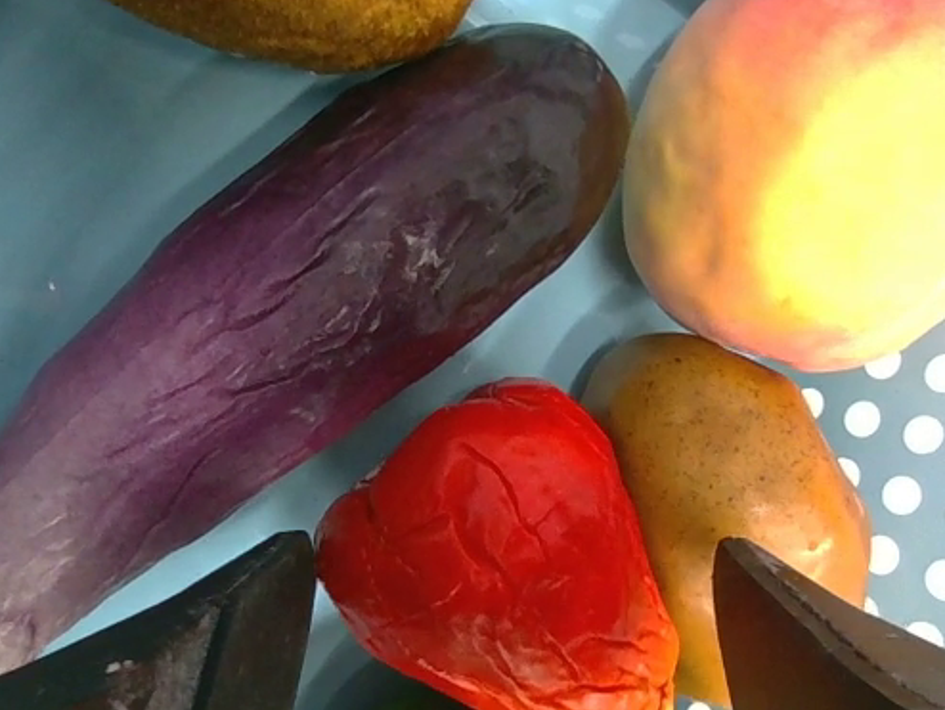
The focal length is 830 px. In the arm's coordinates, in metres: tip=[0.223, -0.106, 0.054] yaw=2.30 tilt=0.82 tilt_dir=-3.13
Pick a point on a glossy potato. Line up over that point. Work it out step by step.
Glossy potato: at (733, 473)
Where the gripper would land: (507, 557)
Offset right in the picture ≈ 0.041 m
Offset up in the picture ≈ 0.013 m
Picture right, in the arm's axes = (cos(yaw), sin(yaw)) = (cos(2.30), sin(2.30)) = (-0.666, 0.746)
Picture up, in the arm's axes = (-sin(yaw), cos(yaw)) = (-0.746, -0.666)
Move = offset right · picture right + offset up · picture up = 0.041 · (-0.666, 0.746) + 0.013 · (-0.746, -0.666) = (-0.037, 0.022) m
Goal = tip + move = (0.223, -0.106) + (-0.037, 0.022) = (0.186, -0.084) m
Length of the move = √((-0.037)² + 0.022²) = 0.043 m
Already lined up (within 0.02 m)? 0.043 ≥ 0.02, so no
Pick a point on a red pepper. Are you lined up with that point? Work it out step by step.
Red pepper: at (484, 569)
Where the gripper would land: (507, 557)
Offset right in the picture ≈ -0.015 m
Offset up in the picture ≈ 0.006 m
Picture right, in the arm's axes = (cos(yaw), sin(yaw)) = (cos(2.30), sin(2.30)) = (-0.666, 0.746)
Picture up, in the arm's axes = (-sin(yaw), cos(yaw)) = (-0.746, -0.666)
Move = offset right · picture right + offset up · picture up = -0.015 · (-0.666, 0.746) + 0.006 · (-0.746, -0.666) = (0.006, -0.015) m
Goal = tip + move = (0.223, -0.106) + (0.006, -0.015) = (0.229, -0.121) m
Length of the move = √(0.006² + (-0.015)²) = 0.016 m
Lined up (within 0.02 m)? 0.016 < 0.02, so yes
